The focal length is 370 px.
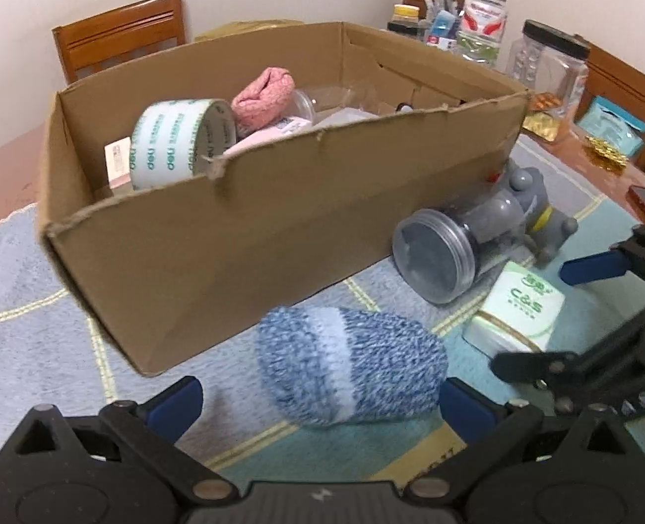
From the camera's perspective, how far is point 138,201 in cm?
10.9

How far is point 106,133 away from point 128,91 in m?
0.041

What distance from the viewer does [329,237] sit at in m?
0.181

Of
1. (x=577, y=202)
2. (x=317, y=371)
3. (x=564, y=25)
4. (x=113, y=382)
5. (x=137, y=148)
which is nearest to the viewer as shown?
(x=317, y=371)

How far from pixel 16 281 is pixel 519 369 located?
1.137 ft

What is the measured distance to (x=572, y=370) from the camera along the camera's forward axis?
0.125 metres

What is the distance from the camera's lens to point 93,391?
0.546 feet

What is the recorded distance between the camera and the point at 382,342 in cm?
15.0

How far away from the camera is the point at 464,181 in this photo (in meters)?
0.222

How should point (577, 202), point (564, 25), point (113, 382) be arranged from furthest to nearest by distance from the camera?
point (564, 25) → point (577, 202) → point (113, 382)

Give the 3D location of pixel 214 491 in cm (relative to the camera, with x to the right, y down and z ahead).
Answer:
(-2.0, 4.2, 5.7)

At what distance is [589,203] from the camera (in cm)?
30.8

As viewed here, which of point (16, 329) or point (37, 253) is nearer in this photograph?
point (16, 329)

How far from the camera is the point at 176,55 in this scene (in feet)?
0.865

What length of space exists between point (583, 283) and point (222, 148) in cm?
29.3

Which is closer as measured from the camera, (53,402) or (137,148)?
(53,402)

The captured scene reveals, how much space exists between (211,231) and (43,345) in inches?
6.20

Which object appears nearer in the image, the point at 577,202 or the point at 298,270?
the point at 298,270

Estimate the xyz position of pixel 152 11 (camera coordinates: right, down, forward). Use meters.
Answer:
(-0.487, -0.742, 0.808)

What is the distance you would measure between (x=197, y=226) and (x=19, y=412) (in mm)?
166

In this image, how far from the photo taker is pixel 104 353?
18.4cm

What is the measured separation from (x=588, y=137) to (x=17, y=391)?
0.697 metres

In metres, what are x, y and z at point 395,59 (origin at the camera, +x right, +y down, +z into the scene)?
(0.068, -0.191, 0.305)
